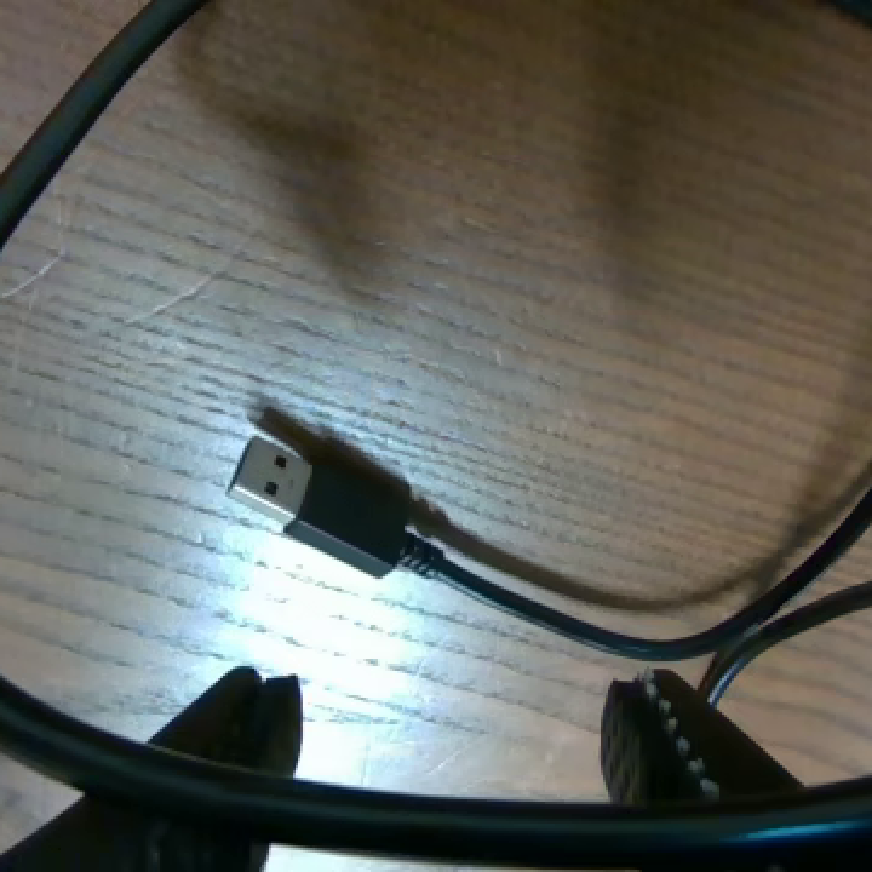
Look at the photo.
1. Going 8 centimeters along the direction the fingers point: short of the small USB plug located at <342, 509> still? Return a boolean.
False
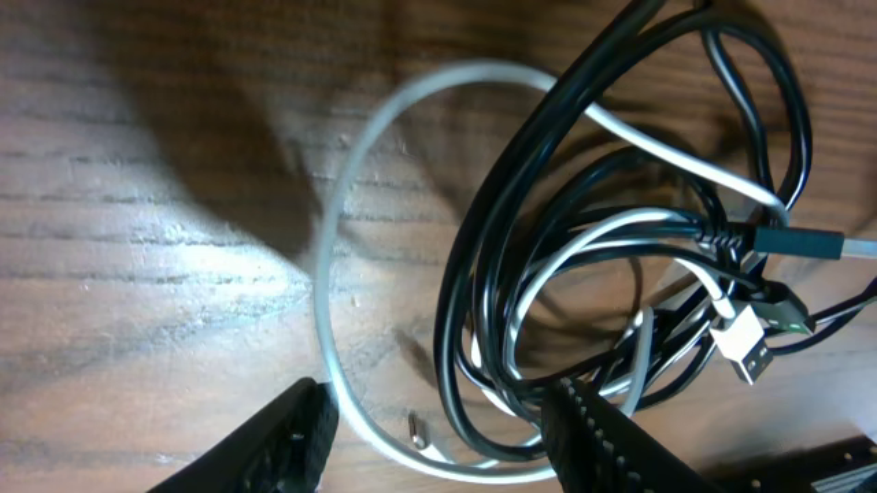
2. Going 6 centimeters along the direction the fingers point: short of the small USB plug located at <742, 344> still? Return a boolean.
False
